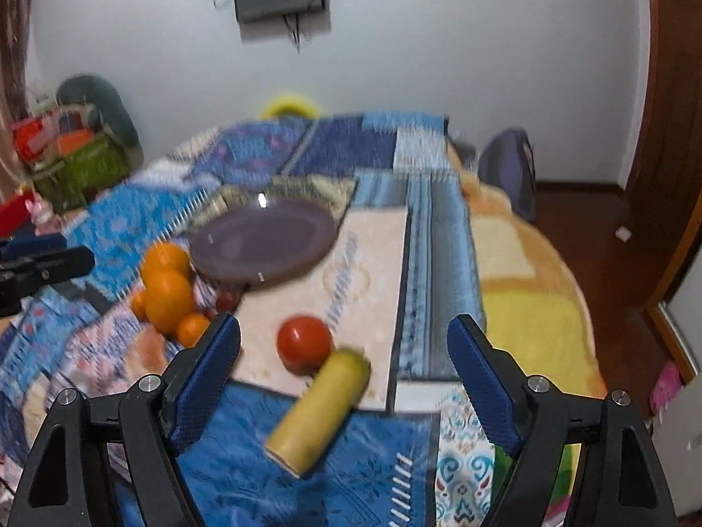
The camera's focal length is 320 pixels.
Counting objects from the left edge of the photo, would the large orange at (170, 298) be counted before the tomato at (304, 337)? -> yes
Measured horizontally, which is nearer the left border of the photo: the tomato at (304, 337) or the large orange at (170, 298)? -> the large orange
